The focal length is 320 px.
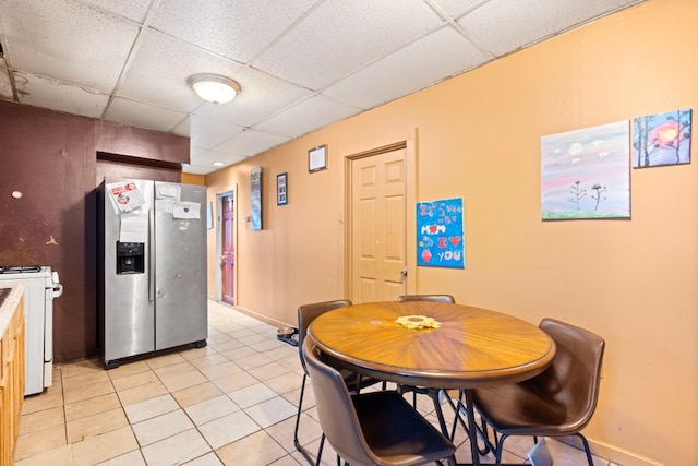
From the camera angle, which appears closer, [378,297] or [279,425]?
[279,425]

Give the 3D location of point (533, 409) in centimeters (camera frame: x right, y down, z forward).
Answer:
(86, 82, 151)

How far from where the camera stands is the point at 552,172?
212 centimetres

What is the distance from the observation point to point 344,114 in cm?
345

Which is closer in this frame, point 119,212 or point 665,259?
point 665,259

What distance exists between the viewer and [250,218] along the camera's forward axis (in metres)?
5.19

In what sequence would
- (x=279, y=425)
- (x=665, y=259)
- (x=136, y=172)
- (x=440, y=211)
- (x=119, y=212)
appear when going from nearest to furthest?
(x=665, y=259) → (x=279, y=425) → (x=440, y=211) → (x=119, y=212) → (x=136, y=172)

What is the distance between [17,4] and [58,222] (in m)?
2.26

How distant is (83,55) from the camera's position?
2.30 m

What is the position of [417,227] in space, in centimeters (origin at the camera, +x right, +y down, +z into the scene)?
(61, -5, 291)

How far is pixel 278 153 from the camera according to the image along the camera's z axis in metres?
4.58

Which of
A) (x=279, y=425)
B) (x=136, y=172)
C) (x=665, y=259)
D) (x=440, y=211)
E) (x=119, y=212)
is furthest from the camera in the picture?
(x=136, y=172)

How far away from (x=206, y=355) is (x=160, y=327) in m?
0.57

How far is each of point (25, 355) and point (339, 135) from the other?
340cm

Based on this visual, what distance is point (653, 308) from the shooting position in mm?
1791

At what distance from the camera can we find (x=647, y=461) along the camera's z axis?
1.80m

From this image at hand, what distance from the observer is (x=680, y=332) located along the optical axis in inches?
67.8

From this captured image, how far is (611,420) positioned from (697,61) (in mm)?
2031

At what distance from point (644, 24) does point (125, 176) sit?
4.76 m

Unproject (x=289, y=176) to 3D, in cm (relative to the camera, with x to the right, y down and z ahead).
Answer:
(-81, -77, 440)

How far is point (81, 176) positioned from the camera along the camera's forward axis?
347 centimetres

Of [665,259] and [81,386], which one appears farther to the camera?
[81,386]

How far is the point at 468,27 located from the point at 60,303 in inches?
175
